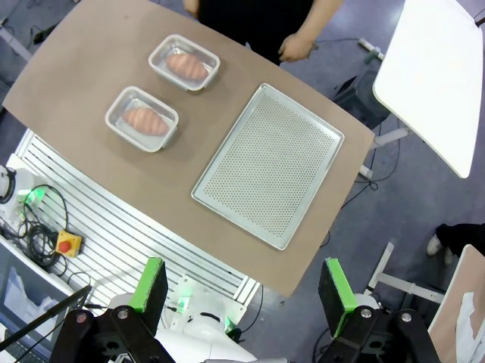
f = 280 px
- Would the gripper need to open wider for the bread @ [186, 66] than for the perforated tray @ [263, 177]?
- No.
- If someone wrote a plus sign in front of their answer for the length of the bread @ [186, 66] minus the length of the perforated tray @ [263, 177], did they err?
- Yes.
